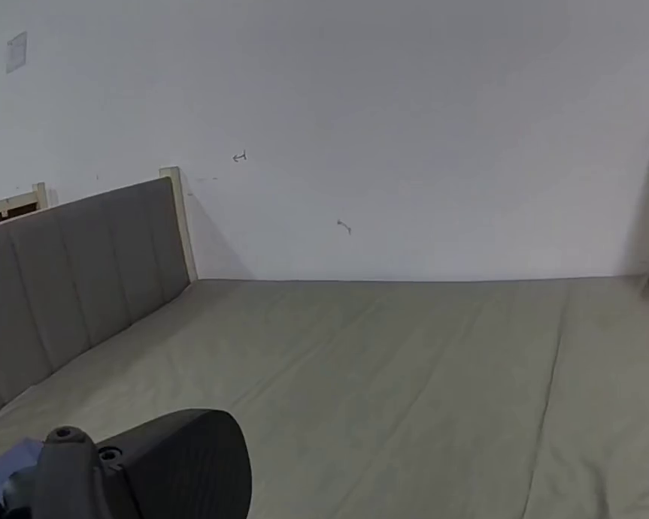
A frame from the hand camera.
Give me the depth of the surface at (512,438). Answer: 55.6 cm
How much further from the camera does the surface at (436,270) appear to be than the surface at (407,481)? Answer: 68.3 cm
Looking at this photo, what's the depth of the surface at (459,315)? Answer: 97.8 cm
